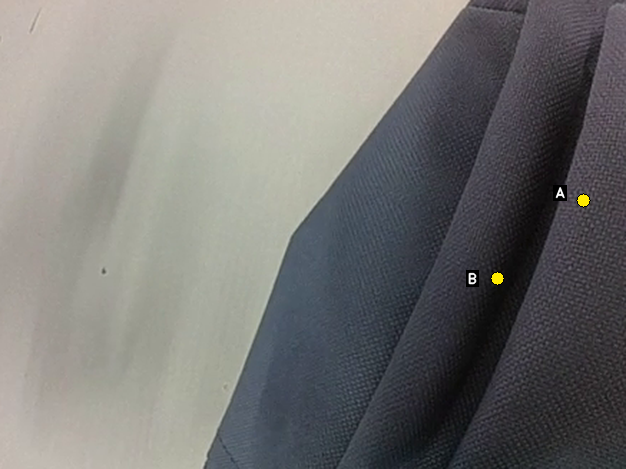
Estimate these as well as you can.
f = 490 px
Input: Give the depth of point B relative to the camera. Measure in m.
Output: Approximately 0.102m
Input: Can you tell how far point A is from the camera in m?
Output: Approximately 0.088m
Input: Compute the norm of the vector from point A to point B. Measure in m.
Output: Approximately 0.025m
